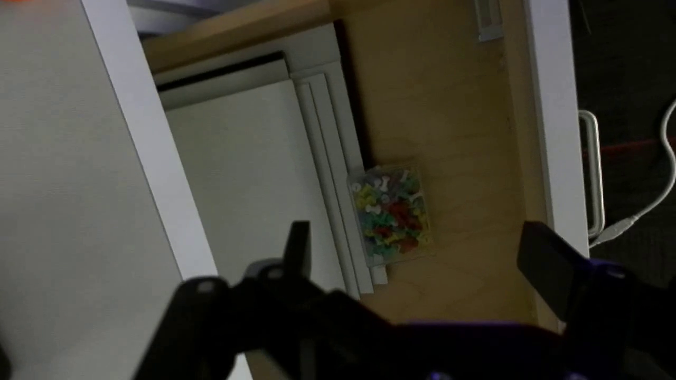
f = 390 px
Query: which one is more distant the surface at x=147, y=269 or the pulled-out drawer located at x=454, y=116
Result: the pulled-out drawer located at x=454, y=116
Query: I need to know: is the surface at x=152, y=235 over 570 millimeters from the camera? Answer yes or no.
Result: no
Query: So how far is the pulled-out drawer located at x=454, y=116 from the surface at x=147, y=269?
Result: around 282 millimeters
